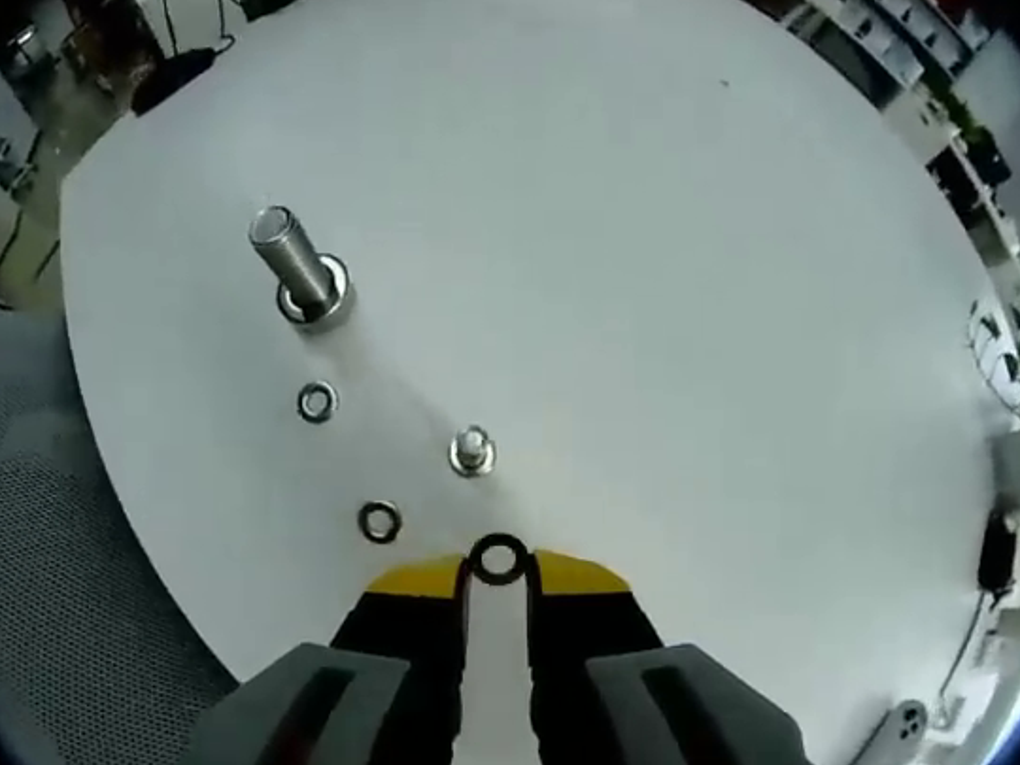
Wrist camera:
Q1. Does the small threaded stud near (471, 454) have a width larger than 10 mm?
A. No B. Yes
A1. B.

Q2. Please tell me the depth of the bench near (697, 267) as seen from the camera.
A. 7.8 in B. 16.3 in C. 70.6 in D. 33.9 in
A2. A.

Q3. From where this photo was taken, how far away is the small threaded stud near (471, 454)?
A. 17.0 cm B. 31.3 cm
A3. A.

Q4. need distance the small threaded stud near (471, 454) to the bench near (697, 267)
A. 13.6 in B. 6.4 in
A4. B.

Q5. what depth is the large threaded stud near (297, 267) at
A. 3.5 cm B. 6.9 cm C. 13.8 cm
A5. C.

